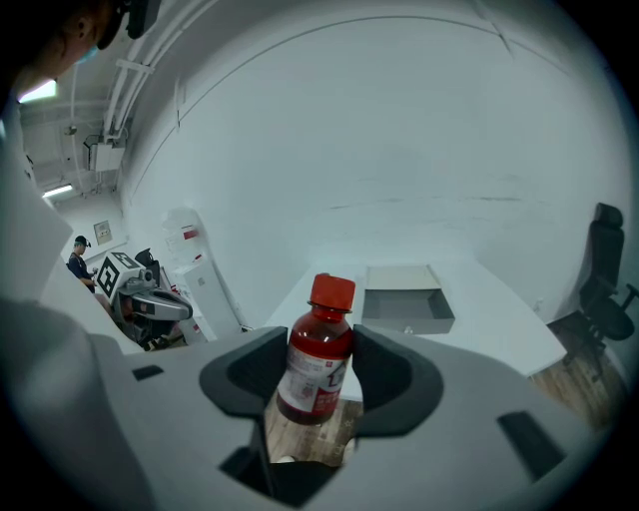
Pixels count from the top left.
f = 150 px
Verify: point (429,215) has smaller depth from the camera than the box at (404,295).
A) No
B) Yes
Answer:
A) No
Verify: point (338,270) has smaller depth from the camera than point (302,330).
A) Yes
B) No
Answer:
B) No
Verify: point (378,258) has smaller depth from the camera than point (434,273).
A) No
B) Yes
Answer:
A) No
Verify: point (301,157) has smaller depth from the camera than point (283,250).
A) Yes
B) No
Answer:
A) Yes
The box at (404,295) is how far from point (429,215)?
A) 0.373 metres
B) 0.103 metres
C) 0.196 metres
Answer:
A) 0.373 metres
